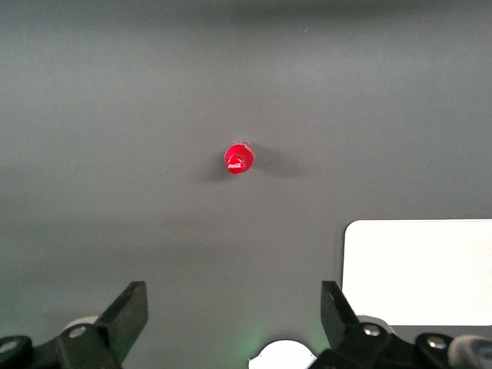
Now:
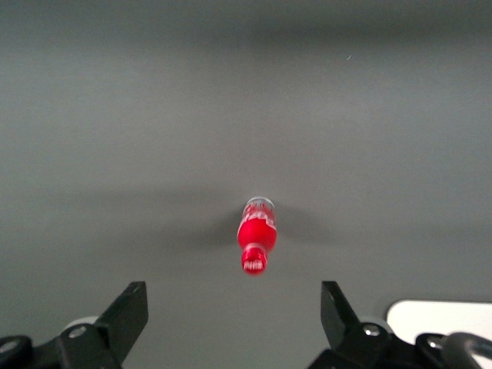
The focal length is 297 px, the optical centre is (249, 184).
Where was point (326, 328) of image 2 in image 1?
on the gripper
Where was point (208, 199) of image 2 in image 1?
[202, 143]
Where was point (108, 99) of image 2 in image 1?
[123, 65]
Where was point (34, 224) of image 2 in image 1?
[65, 167]
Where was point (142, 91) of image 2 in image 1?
[150, 58]
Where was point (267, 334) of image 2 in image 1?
[250, 253]
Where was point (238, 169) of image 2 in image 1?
[225, 118]
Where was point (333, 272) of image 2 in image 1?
[301, 200]
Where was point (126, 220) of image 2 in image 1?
[138, 161]
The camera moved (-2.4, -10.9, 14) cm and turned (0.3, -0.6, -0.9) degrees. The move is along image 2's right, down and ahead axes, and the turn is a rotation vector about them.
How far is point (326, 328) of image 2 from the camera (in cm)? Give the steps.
Same point in image 1: it moves with the camera, so can't triangulate
Depth by eye ≈ 12.6 cm
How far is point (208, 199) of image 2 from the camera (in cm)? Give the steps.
Same point in image 1: (202, 143)
Lens distortion: small
Without the rotation = (202, 143) rotated by (-0.3, 0.6, 0.9) degrees = (206, 144)
Parallax in y = 144 − 199 = -55 px
Pixels from centre = 144 − 184 = -40 px
Depth = (focal length × move down − pixels from centre × move ahead) / parallax = (297 × (-10.9) − (-40) × 14) / (-55) = (-3237.3 − (-560)) / (-55) = -2677.3 / (-55) = 48.7 cm
